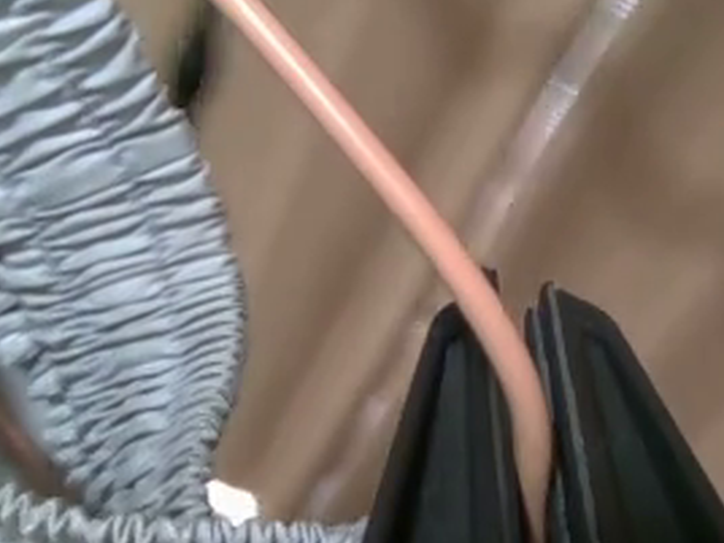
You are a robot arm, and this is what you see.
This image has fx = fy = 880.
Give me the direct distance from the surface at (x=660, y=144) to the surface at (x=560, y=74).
The distance is about 102 mm.

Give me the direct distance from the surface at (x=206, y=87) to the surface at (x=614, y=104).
The distance is about 470 mm.

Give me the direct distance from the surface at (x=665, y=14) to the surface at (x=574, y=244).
The distance is about 202 mm.

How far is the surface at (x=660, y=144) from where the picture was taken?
Depth: 666 mm.

